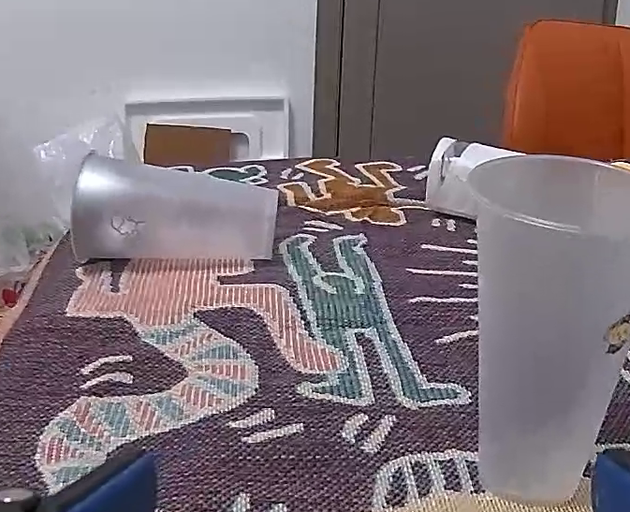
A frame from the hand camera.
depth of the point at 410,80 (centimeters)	184.6
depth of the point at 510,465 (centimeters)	28.4
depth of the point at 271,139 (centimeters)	184.7
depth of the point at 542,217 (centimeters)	27.4
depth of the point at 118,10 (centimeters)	171.4
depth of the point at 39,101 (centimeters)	178.7
